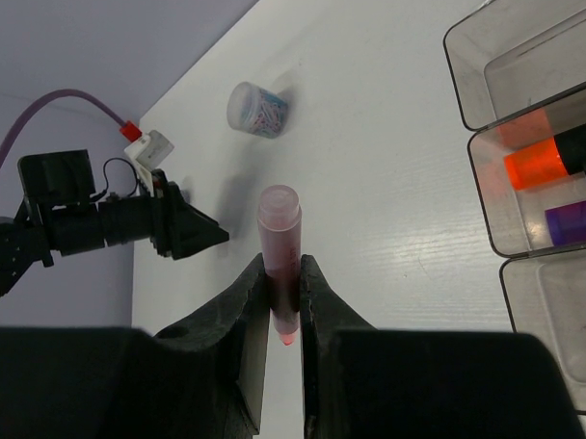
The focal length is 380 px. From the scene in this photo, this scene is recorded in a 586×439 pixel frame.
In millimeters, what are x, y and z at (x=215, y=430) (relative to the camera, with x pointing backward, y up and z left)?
(-67, -37, 14)

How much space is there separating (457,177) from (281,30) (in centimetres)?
32.8

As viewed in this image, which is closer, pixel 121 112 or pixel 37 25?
pixel 37 25

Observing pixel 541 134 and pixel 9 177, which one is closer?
pixel 541 134

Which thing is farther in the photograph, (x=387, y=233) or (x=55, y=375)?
(x=387, y=233)

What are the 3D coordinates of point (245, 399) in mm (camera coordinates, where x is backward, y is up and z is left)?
(-80, -38, 10)

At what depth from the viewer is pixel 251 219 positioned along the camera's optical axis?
0.511 metres

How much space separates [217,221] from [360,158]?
253 millimetres

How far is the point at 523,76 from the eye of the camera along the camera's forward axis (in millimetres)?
265

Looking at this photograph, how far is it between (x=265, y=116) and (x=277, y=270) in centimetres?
36.4

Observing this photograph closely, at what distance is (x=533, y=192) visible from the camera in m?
0.252

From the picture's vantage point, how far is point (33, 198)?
1.268 feet

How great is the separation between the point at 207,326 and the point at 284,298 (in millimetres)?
55

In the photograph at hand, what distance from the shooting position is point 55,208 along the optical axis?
1.359ft

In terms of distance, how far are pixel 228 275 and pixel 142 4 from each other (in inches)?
16.63

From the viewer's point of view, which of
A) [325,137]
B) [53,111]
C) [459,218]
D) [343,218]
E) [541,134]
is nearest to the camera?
[541,134]

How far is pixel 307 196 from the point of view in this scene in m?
0.428

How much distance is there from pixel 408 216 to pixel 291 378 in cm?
22.8

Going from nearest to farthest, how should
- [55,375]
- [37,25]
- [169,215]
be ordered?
[55,375], [169,215], [37,25]

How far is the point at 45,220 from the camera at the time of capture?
0.395 metres

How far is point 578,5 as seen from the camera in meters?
0.243

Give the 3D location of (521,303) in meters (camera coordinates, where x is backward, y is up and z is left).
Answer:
(-0.219, -0.050, -0.135)

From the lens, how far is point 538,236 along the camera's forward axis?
247 mm
